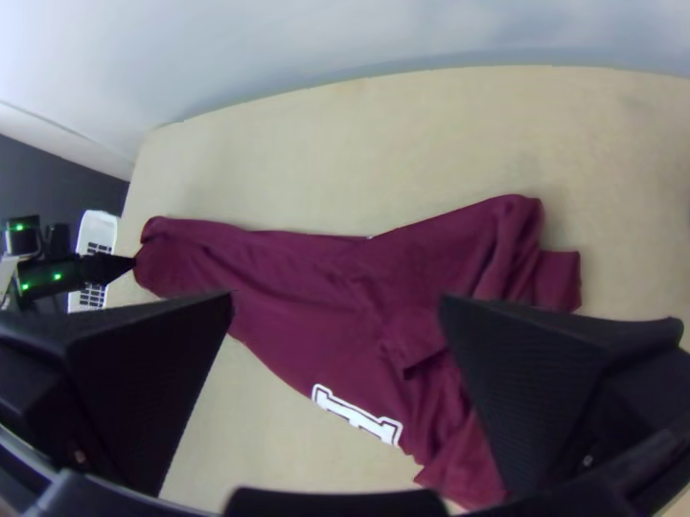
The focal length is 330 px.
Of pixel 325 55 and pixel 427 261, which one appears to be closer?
pixel 427 261

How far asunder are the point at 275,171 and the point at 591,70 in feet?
1.219

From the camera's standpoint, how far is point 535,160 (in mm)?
234

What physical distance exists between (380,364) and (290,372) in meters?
0.094

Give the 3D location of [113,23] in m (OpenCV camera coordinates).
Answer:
(-0.323, -0.313, 0.279)

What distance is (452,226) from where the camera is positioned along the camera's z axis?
0.256 metres

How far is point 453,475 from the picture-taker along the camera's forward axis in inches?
8.05

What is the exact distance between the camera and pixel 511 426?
0.067 m

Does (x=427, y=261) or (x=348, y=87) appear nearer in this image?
(x=427, y=261)

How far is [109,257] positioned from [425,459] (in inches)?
19.52

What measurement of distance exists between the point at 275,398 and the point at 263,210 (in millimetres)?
220

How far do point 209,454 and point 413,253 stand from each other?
397 mm

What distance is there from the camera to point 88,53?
0.336 meters

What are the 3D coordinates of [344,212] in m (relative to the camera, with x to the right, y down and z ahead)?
(0.000, -0.046, 0.324)

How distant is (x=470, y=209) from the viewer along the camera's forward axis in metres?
0.251

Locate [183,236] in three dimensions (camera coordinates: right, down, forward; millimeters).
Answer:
(-244, -29, 455)

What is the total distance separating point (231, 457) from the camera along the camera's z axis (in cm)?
35.9

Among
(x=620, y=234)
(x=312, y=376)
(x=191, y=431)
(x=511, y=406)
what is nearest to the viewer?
(x=511, y=406)

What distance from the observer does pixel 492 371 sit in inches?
2.98

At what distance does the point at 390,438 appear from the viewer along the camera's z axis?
0.241 metres

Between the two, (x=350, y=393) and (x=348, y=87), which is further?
(x=348, y=87)

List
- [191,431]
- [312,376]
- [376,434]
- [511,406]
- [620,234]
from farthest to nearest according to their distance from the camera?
[191,431] > [312,376] > [376,434] > [620,234] > [511,406]

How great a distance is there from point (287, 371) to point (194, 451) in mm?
267
